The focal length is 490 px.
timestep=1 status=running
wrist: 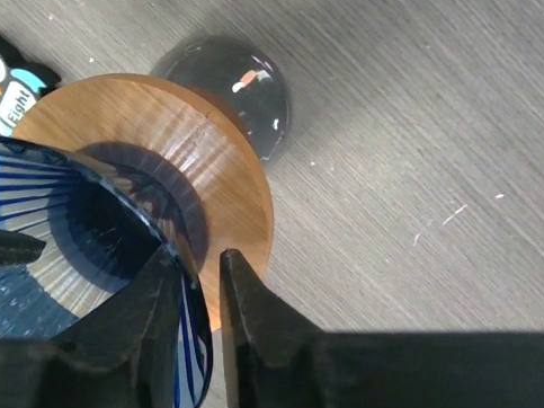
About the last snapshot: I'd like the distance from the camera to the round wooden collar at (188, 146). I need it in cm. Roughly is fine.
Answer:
15 centimetres
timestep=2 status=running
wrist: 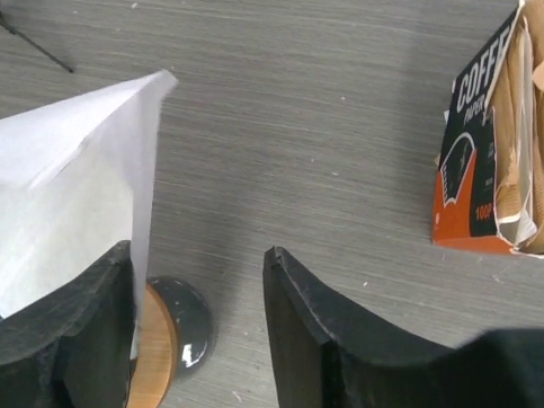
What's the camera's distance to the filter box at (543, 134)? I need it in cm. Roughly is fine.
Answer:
25 centimetres
